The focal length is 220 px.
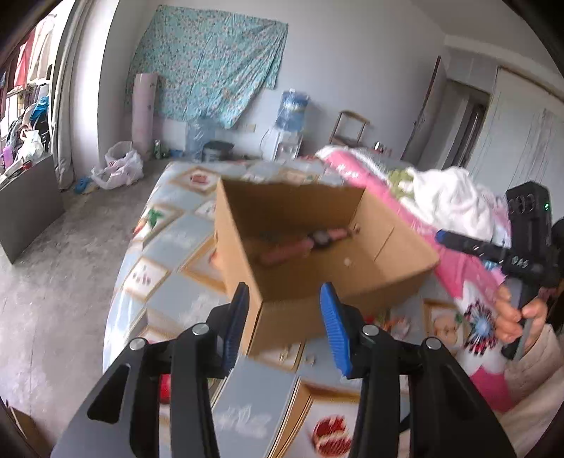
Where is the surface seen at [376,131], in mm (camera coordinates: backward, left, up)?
(-2120, -1097, 1228)

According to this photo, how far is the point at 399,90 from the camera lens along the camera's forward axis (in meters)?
1.792

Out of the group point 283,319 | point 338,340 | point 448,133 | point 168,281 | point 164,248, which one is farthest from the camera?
point 448,133

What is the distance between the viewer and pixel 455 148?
7.838ft

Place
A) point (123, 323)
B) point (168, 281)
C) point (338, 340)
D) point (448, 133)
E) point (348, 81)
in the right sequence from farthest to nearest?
point (448, 133), point (348, 81), point (168, 281), point (123, 323), point (338, 340)

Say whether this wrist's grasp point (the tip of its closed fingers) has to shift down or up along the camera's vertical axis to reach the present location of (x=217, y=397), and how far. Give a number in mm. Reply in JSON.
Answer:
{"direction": "down", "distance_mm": 131}

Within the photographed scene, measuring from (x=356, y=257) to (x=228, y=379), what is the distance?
0.317 m

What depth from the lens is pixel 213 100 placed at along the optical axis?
1.563 meters

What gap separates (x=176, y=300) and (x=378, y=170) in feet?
2.776

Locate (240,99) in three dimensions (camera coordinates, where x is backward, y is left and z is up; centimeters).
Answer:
(-162.8, 36.9, 122.6)

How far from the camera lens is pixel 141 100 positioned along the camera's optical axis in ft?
3.856

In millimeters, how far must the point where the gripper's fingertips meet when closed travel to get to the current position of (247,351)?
125

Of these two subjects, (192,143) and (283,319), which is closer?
(283,319)

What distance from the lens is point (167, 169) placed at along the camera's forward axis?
53.8 centimetres

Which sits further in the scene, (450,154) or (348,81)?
(450,154)

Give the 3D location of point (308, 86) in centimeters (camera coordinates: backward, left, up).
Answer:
(-168.2, -25.1, 142.8)

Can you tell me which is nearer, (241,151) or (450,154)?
(241,151)

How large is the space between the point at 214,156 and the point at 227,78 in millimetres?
763

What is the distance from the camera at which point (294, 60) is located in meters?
1.480

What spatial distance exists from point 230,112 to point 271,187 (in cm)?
174.7

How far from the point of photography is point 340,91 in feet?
5.796

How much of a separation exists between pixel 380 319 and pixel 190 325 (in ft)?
0.907

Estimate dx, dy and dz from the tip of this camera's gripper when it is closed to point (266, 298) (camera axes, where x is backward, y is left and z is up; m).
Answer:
(-0.155, 0.021, -0.048)

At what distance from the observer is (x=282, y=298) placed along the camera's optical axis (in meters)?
0.294

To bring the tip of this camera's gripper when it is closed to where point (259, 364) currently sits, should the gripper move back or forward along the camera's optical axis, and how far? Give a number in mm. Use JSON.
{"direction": "forward", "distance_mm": 85}

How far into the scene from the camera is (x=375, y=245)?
1.322 ft

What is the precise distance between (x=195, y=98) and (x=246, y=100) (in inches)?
18.34
